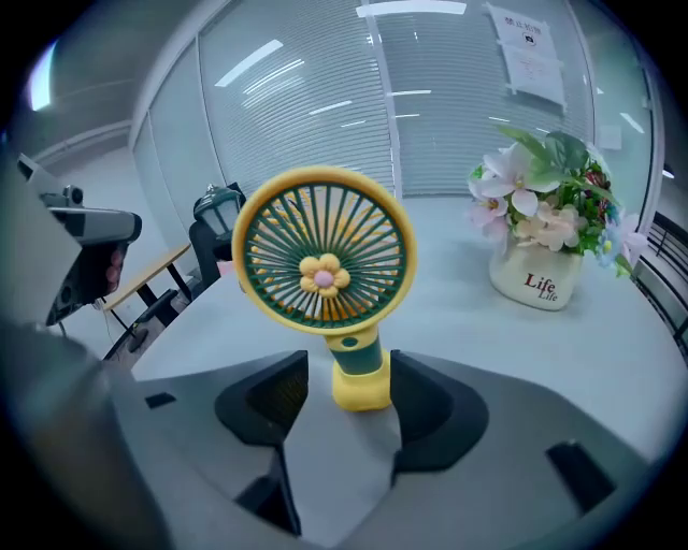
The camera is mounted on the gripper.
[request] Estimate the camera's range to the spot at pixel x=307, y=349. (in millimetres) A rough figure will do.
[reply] 163
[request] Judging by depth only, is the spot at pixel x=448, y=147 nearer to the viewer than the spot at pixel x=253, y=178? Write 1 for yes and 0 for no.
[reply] 1
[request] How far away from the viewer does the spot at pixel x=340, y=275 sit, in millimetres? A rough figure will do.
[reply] 65
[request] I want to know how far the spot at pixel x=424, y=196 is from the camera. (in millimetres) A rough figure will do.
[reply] 646
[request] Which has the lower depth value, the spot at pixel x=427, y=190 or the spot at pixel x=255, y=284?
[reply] spot at pixel x=255, y=284
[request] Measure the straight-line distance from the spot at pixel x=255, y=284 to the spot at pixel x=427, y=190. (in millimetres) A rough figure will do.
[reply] 782
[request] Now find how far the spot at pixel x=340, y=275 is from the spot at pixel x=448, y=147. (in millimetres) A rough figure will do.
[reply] 789
